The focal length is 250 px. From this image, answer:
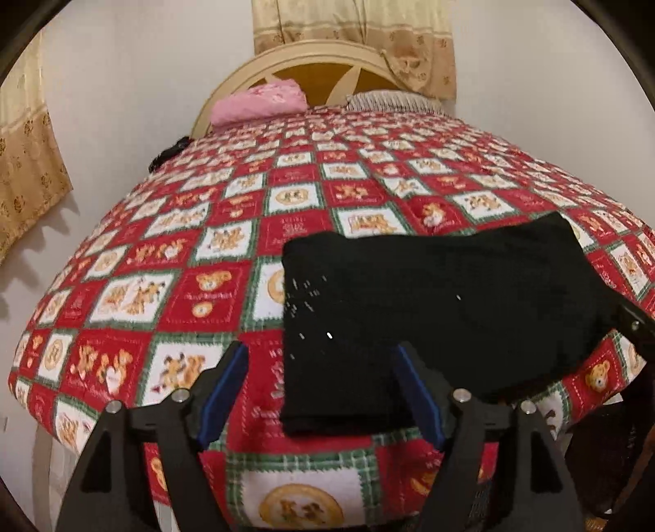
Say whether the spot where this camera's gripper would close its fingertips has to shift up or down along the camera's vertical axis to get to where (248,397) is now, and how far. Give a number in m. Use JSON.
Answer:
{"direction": "down", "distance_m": 0.049}

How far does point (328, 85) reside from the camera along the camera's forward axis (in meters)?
1.374

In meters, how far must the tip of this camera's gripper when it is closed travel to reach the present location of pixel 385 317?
0.045

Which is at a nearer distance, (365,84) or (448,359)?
(448,359)

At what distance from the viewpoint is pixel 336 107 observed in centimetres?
135.5

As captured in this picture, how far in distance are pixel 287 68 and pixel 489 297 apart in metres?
1.881

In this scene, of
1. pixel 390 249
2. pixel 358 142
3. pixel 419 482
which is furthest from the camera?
pixel 358 142

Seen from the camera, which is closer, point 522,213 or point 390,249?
point 390,249

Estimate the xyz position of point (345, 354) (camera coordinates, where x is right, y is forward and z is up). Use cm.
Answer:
(1.4, 13.3, -4.1)

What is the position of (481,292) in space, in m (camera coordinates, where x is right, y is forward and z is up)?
(0.116, 0.153, -0.010)

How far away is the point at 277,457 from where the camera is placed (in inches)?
5.01

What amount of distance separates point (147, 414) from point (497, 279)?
220 millimetres

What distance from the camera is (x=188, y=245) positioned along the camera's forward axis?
317 mm

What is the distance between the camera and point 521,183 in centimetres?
35.0

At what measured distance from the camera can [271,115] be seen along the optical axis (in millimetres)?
1173

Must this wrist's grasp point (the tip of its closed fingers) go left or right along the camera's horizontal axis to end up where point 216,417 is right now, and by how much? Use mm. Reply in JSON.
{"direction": "left", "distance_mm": 35}

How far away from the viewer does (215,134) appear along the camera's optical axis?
46.10 inches

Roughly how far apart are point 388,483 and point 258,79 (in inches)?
78.63

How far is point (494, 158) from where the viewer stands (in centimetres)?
51.7

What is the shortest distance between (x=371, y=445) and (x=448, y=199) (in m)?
0.328

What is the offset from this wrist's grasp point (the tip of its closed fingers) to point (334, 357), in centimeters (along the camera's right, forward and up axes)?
(0.8, 0.2, -0.8)

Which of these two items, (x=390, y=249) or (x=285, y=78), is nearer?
(x=390, y=249)

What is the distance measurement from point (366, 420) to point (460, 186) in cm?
39.2

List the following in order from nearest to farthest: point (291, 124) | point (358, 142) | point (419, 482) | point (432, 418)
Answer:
point (432, 418)
point (419, 482)
point (358, 142)
point (291, 124)

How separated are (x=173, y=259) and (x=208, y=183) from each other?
288mm

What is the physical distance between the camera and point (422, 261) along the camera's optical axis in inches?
7.16

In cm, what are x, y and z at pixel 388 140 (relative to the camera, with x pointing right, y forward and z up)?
(19.6, 62.2, 39.9)
